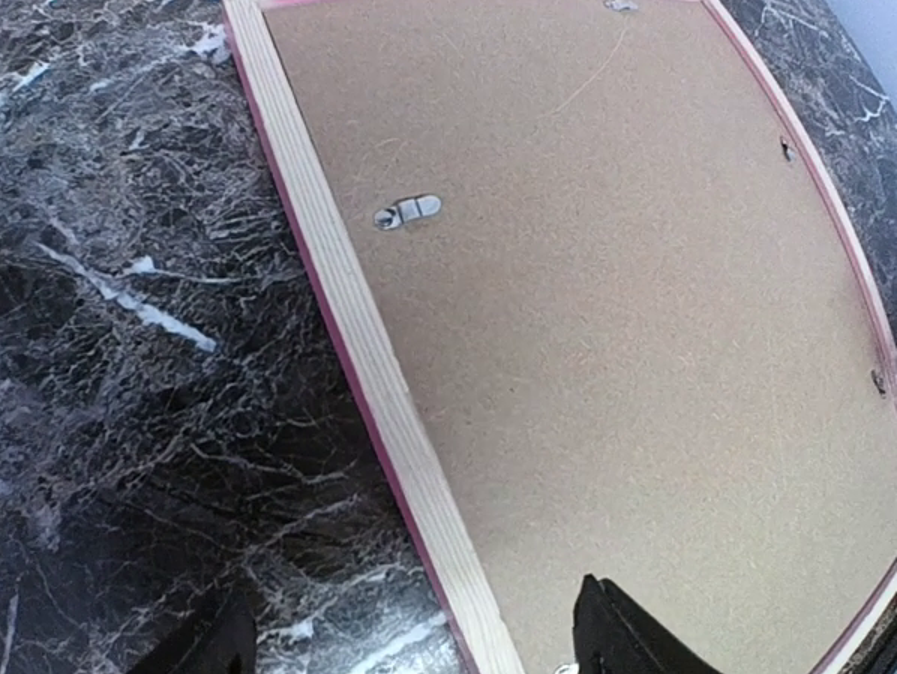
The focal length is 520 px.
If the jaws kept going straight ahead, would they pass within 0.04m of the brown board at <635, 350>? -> No
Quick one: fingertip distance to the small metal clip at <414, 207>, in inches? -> About 5.1in
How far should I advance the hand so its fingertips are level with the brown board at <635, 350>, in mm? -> About 107mm
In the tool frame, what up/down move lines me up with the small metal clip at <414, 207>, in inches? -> Up: 2.3in
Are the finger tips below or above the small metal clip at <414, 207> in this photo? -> Below
